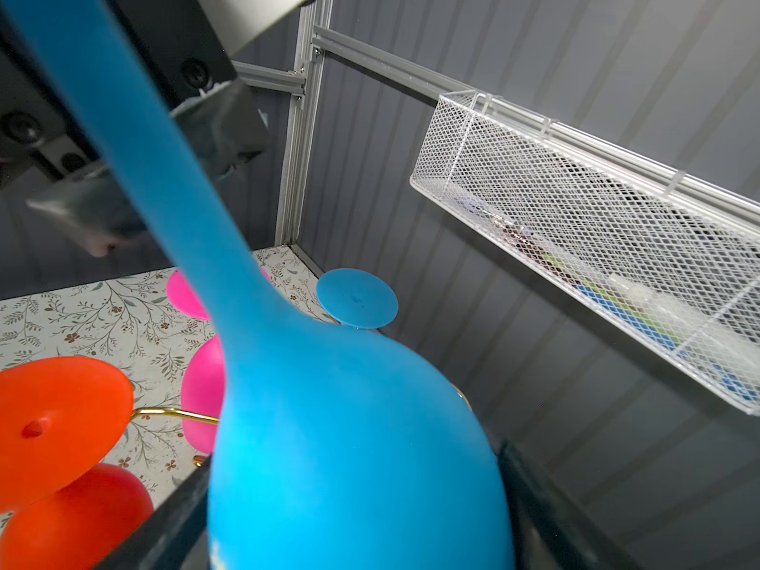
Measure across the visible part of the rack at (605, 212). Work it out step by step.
Real span ≈ 15.3 cm
Edge pixels: (587, 306), (677, 172)
Apparent span = √((677 - 587)² + (306 - 172)²) = 161 px
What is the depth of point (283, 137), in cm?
76.6
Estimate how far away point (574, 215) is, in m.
0.36
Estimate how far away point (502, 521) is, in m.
0.07
